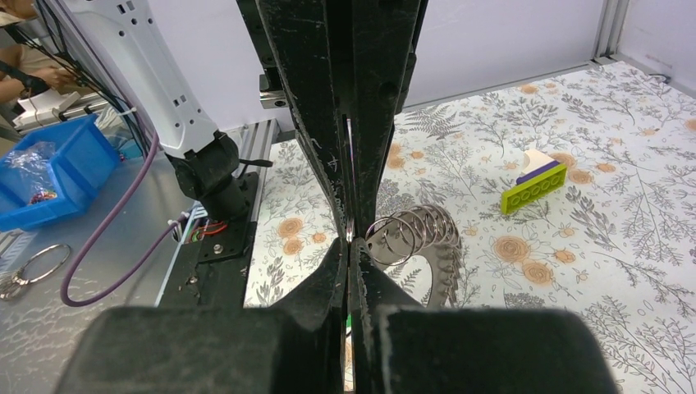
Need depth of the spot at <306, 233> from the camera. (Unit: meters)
0.516 meters.
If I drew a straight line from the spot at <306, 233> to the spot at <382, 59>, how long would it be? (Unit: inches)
16.2 inches.
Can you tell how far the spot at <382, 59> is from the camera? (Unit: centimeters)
12.5 centimeters.
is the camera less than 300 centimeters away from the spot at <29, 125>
Yes.
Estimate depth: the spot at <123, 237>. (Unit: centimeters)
60.7 centimeters.
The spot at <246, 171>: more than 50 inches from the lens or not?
No.
